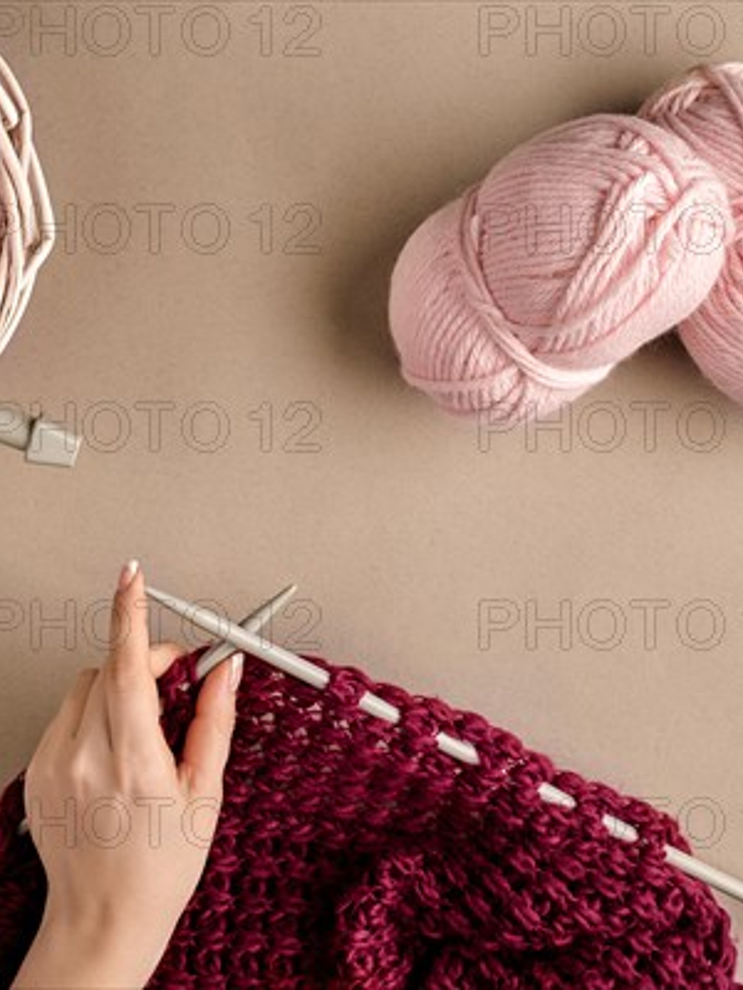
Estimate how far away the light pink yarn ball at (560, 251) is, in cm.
86.4
